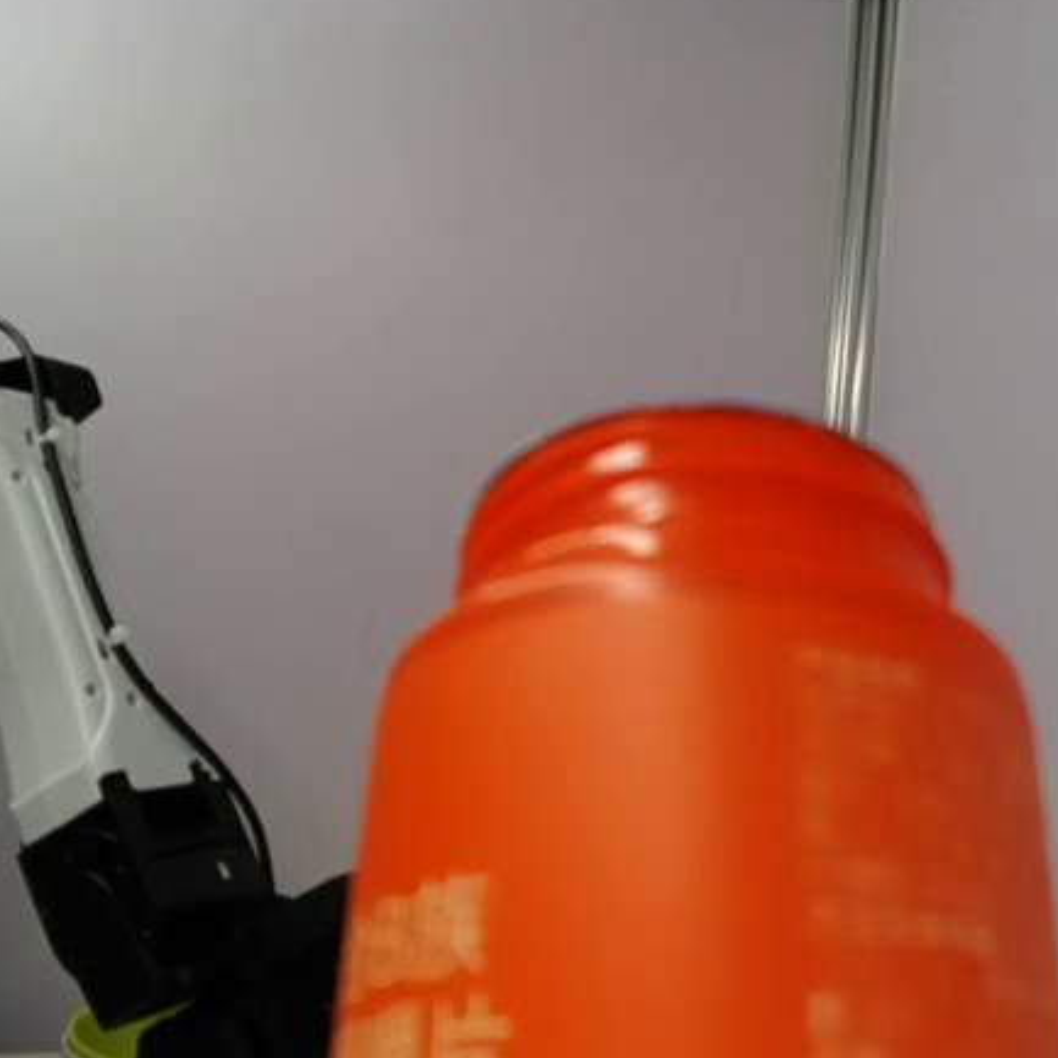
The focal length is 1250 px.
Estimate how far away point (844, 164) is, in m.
1.12
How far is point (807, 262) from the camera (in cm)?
110.5
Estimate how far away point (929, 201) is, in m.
1.05
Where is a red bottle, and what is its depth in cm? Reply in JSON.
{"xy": [702, 880], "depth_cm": 6.6}
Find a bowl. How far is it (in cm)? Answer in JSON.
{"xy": [94, 1051], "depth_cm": 60.7}
